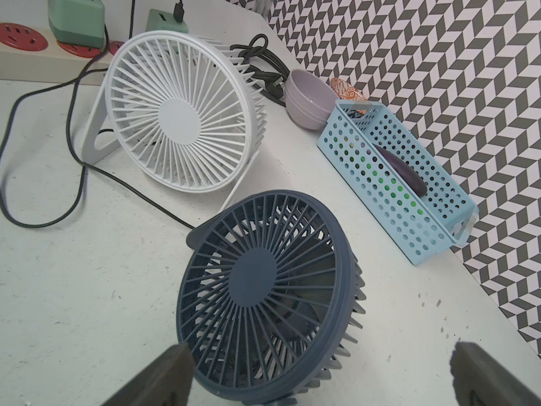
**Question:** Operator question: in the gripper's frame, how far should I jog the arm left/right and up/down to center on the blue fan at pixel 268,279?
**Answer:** Left: 3 cm and down: 3 cm

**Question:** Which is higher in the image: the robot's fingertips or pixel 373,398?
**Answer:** The robot's fingertips

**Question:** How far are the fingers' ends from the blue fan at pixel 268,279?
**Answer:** Roughly 8 cm

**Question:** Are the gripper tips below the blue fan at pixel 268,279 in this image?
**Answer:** Yes

